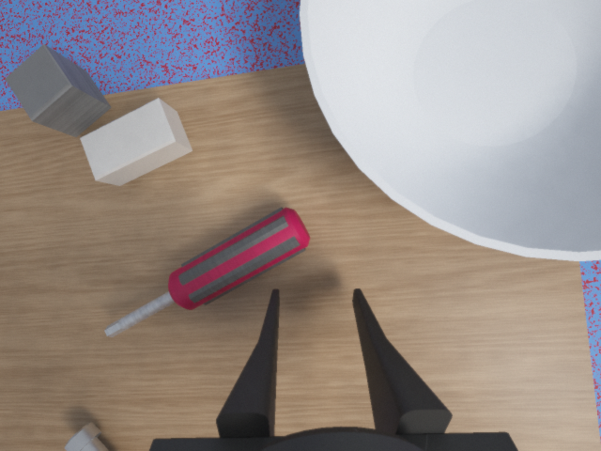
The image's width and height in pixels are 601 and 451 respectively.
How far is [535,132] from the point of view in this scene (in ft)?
0.486

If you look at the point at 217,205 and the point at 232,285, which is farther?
the point at 217,205

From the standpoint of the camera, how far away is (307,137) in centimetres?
16.7

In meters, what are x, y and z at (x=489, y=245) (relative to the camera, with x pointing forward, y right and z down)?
(0.101, 0.064, 0.007)

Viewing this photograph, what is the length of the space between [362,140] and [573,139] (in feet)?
0.350

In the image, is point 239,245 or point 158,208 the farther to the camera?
point 158,208

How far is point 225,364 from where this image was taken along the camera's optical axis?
0.170m

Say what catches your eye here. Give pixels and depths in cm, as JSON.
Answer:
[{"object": "bowl", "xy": [470, 113], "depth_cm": 15.2}, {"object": "cube", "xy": [57, 92], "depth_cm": 15.5}, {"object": "block", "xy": [135, 144], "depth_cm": 15.9}, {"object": "screwdriver", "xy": [227, 265], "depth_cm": 14.7}]

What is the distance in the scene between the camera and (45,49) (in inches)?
6.21

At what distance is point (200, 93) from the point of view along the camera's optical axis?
177mm

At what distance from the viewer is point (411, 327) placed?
15.7 centimetres

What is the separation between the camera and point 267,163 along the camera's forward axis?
17.0cm

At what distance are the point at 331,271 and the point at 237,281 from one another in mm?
50

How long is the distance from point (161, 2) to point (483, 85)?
193mm

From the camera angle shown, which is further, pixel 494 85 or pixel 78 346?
pixel 78 346

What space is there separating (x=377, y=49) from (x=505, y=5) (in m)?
0.069

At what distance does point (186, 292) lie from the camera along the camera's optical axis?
14.9 centimetres

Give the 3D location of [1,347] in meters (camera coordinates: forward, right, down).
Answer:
(0.189, -0.189, 0.077)
